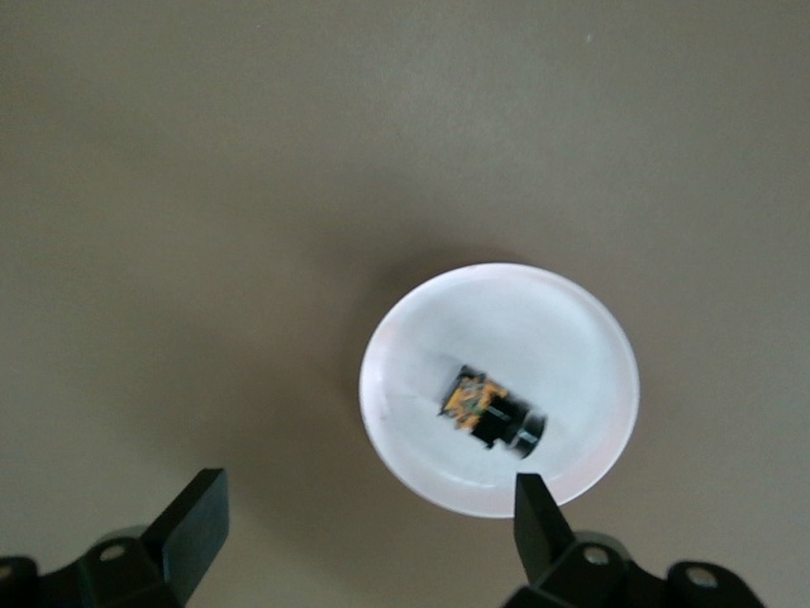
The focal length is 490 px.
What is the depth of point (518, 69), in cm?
29.7
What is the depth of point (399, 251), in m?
0.334
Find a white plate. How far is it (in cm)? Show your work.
Position in the image: (515, 322)
Endpoints: (365, 421), (633, 356)
Size in pixels = √((633 − 365)² + (421 − 356)²) = 276 px
Actual size ≈ 18.6 cm
Distance from the camera = focal length × actual size ÷ size in pixels = 490 × 18.6 ÷ 276 = 33.0 cm
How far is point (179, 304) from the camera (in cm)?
36.4
